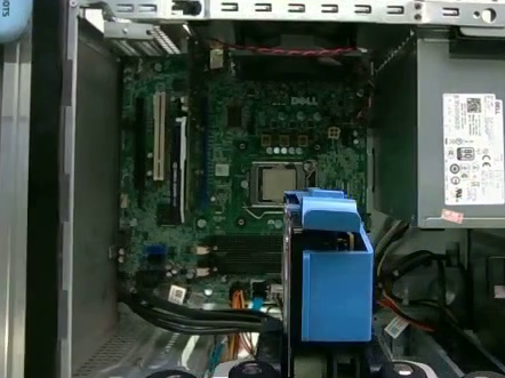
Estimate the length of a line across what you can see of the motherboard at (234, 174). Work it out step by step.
True size ≈ 24.2 cm
Opposite edges: (121, 172), (365, 178)
Size in pixels = √((365 − 121)² + (178 − 172)²) = 244 px
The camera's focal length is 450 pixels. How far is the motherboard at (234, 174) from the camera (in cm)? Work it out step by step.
Depth = focal length × true size ÷ size in pixels = 450 × 24.2 ÷ 244 = 44.6 cm
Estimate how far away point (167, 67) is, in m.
0.448
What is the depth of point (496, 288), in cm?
31.7
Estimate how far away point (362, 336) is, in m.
0.123
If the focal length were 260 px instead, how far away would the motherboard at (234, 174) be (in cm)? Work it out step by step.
Depth = focal length × true size ÷ size in pixels = 260 × 24.2 ÷ 244 = 25.8 cm
